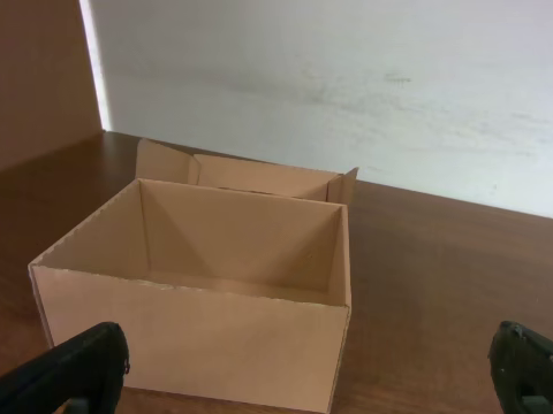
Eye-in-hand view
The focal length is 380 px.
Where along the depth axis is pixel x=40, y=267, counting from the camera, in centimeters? 24.5 cm
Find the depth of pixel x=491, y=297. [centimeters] 37.6 cm
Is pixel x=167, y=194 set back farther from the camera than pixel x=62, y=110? no
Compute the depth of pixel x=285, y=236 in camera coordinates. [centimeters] 35.8 cm
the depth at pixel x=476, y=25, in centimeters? 47.5 cm
